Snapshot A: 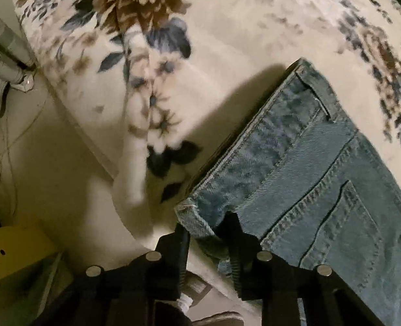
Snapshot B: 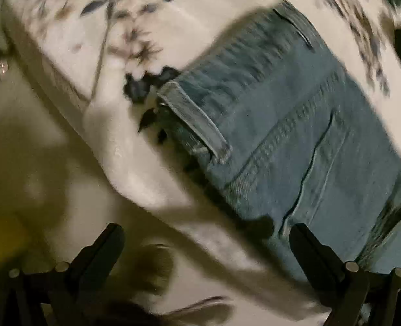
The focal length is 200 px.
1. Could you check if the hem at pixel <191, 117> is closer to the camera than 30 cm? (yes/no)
Yes
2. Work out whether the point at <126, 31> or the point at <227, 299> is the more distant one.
The point at <227, 299>
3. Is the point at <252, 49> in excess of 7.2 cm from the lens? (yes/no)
Yes
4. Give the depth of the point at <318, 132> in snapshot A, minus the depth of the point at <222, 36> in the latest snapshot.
-4.0 cm
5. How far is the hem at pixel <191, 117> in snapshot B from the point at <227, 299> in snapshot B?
74.5 cm
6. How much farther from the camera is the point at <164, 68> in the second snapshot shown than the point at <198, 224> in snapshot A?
7.3 cm
